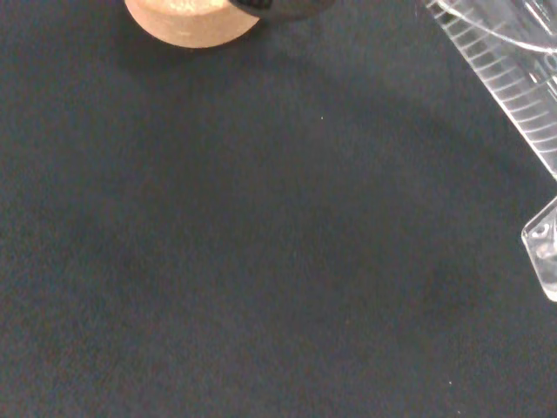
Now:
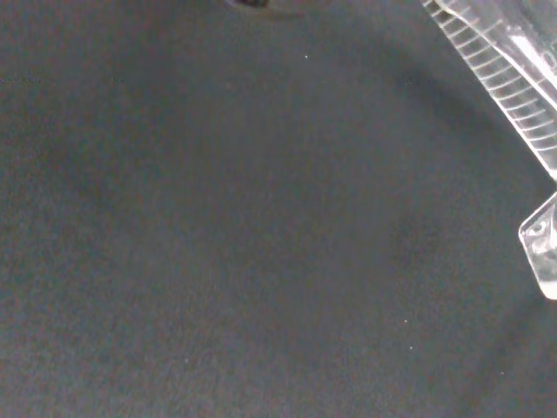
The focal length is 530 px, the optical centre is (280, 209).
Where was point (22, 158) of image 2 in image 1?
[53, 232]
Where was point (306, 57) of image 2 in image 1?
[322, 117]
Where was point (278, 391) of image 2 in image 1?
out of view
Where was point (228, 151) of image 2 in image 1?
[250, 212]
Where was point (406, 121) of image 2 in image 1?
[428, 171]
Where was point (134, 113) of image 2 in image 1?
[159, 182]
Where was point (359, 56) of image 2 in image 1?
[374, 112]
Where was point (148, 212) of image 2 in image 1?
[173, 277]
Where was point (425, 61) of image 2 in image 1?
[441, 112]
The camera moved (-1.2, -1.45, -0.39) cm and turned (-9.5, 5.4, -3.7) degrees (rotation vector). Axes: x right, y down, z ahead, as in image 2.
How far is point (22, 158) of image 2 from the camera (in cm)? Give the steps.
In image 1: (53, 232)
Lens distortion: small
With the camera's turn undone = (53, 232) rotated by (9.5, -5.4, 3.7) degrees = (-9, 125)
Parallax in y = 125 - 158 = -33 px
Pixels from centre = 125 - 209 = -84 px
Depth = (focal length * move down - pixels from centre * move ahead) / parallax = (530 * (-1.45) - (-84) * (-0.39)) / (-33) = (-768.5 - 32.76) / (-33) = -801.26 / (-33) = 24.3 cm
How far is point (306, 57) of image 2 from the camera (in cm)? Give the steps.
In image 1: (322, 117)
Lens distortion: small
With the camera's turn undone = (322, 117) rotated by (9.5, -5.4, 3.7) degrees = (282, 25)
Parallax in y = 25 - 57 = -32 px
Pixels from centre = 25 - 209 = -184 px
Depth = (focal length * move down - pixels from centre * move ahead) / parallax = (530 * (-1.45) - (-184) * (-0.39)) / (-32) = (-768.5 - 71.76) / (-32) = -840.26 / (-32) = 26.3 cm
